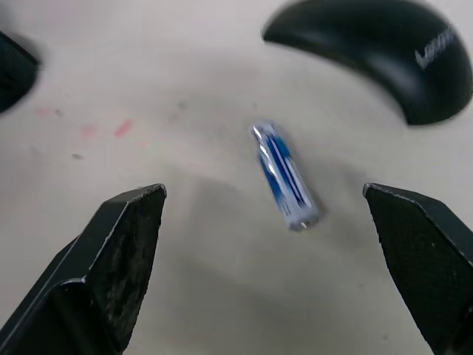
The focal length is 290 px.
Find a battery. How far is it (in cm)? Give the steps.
Position in the image: (285, 175)
Edge pixels: (268, 182), (297, 168)
Size in pixels = √((297 − 268)² + (182 − 168)²) = 32 px
True size ≈ 1.4 cm
Distance = focal length × true size ÷ size in pixels = 290 × 1.4 ÷ 32 = 12.7 cm
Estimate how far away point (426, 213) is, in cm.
6.8
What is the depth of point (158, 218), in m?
0.09
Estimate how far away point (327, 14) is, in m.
0.16
